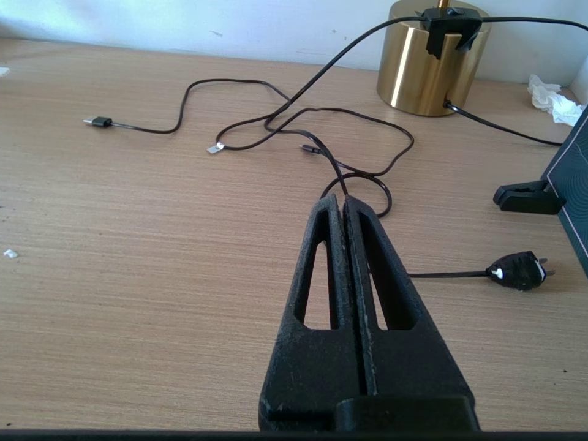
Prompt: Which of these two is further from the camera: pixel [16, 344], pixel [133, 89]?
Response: pixel [133, 89]

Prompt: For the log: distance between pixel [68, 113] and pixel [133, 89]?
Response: about 8.4 cm

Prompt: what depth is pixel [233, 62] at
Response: about 57.7 cm

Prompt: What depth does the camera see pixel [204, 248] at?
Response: about 34.7 cm

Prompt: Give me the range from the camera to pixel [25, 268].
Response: about 32.7 cm

